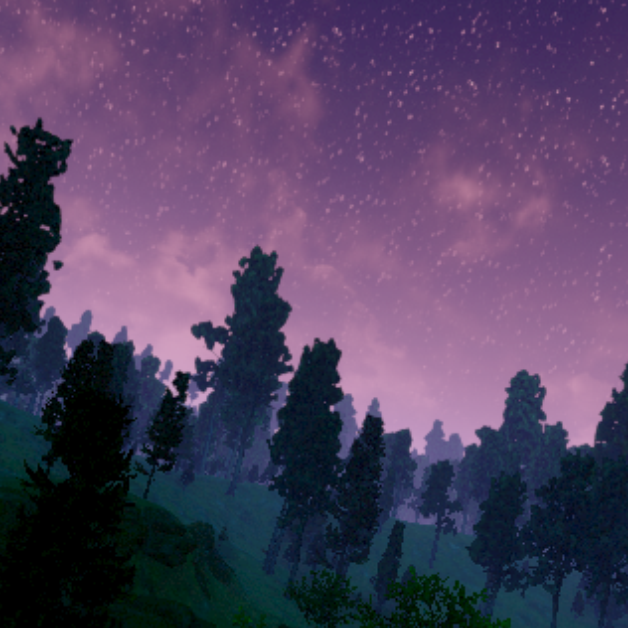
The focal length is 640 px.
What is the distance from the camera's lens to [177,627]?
5664 cm

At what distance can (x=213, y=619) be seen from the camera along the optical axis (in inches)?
2599

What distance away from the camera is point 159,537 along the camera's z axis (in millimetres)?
67567

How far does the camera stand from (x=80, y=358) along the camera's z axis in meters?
64.2

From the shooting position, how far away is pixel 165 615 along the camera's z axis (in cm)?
5720

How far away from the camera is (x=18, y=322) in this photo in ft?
244

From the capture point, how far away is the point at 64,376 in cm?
6319
